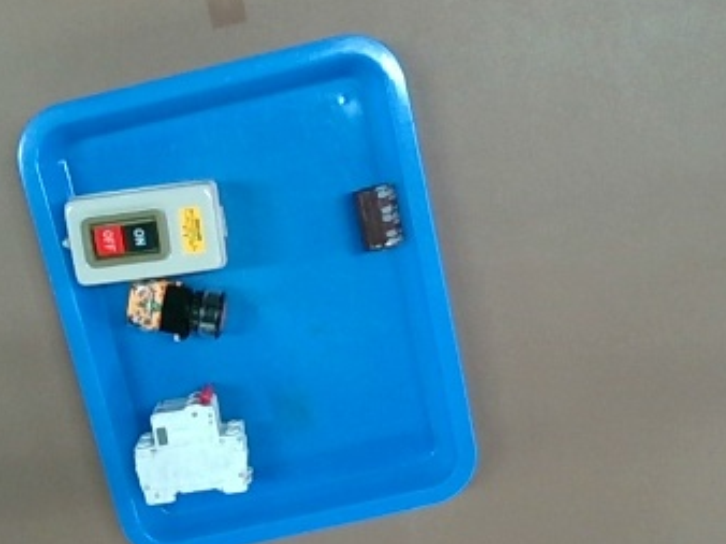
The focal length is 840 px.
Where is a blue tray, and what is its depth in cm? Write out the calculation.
Pixel: (336, 362)
Edge pixels: (199, 72), (307, 530)
Size in pixels = √((307 − 199)² + (530 − 72)²) = 471 px
Physical size ≈ 33.0 cm
Distance from the camera = focal length × physical size / size in pixels = 840 × 33.0 / 471 = 58.9 cm
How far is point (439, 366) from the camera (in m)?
0.587
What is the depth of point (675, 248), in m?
0.595
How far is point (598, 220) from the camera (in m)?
0.591
